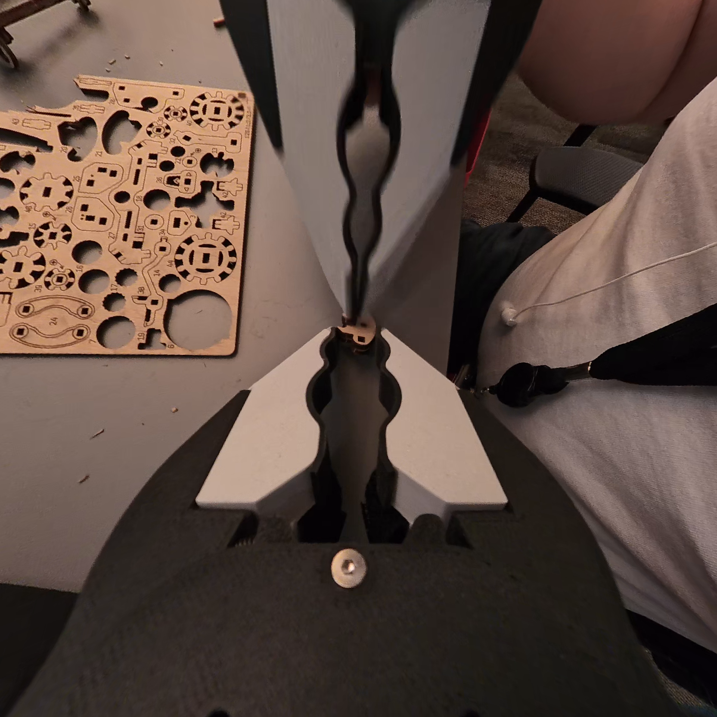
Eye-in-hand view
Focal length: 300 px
Q: Estimate how far from the lens the point at x=316, y=16 is. [metres] Reply in plain English.
A: Depth: 0.085 meters.
Q: Tell me if the point at x=404, y=29 is beyond 0.04 meters from the camera.
A: yes
Q: If I drew a straight line from the point at x=404, y=29 to the point at x=75, y=198, how long would it be in metres? Reply in plain English.
A: I'd say 0.170 meters.
